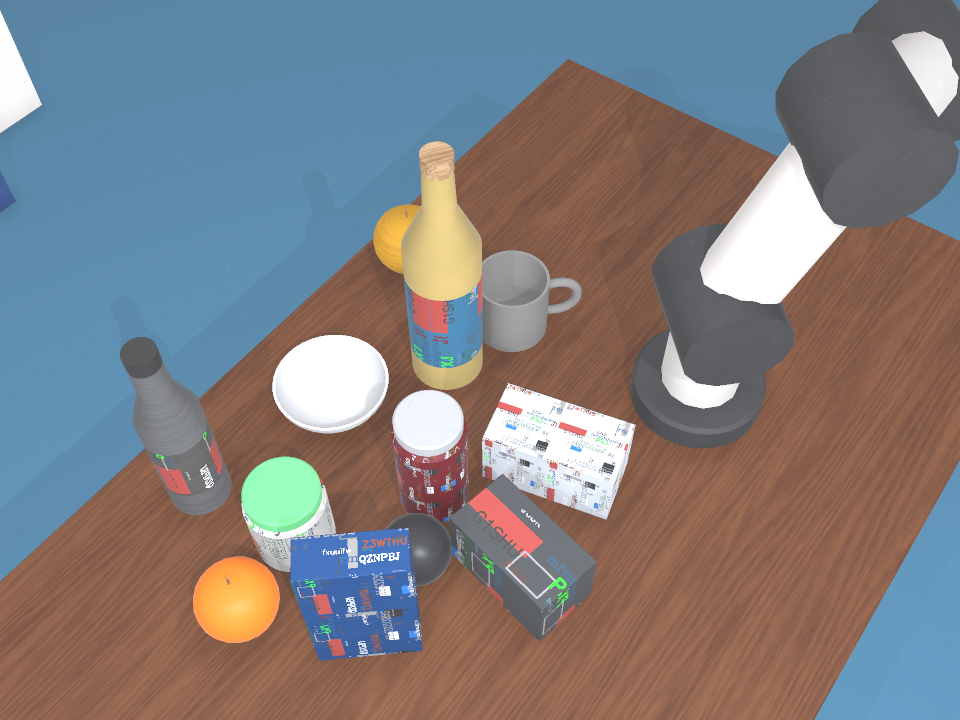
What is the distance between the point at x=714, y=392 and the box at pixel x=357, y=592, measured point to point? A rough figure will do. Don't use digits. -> four hundred fourteen millimetres
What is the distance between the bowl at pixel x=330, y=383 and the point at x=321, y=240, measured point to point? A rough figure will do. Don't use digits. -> one thousand one hundred fifty-four millimetres
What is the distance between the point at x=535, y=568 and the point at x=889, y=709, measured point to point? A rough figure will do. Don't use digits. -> one thousand six millimetres
